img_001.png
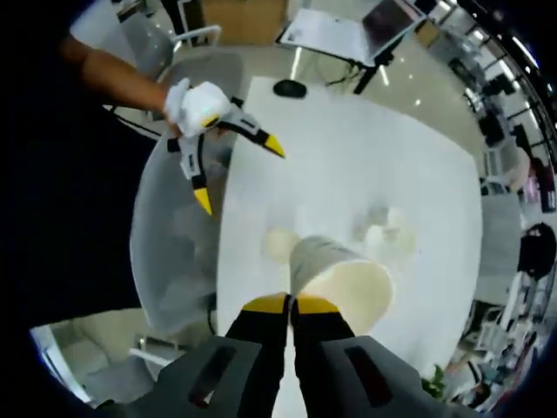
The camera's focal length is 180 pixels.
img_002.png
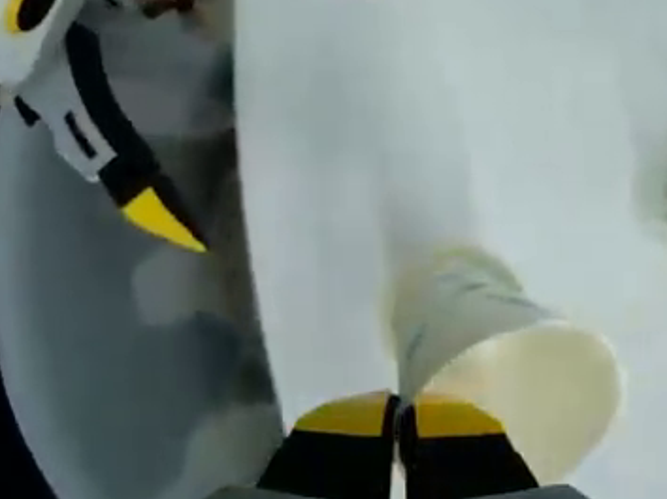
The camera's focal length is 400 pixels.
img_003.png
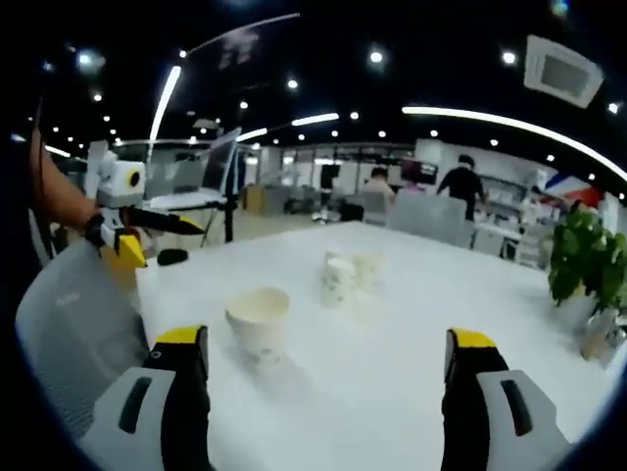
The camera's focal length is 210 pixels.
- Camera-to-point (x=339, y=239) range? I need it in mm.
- It's about 860mm away.
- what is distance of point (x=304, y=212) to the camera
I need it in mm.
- It's 5802mm away.
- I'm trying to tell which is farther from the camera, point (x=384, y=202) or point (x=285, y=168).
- I think point (x=285, y=168).
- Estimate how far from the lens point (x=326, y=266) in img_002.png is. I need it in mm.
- 292mm.
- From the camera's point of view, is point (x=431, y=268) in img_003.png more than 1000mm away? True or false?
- false
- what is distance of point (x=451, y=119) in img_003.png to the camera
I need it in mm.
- It's roughly 3503mm from the lens.
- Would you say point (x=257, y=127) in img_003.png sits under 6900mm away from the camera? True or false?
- true
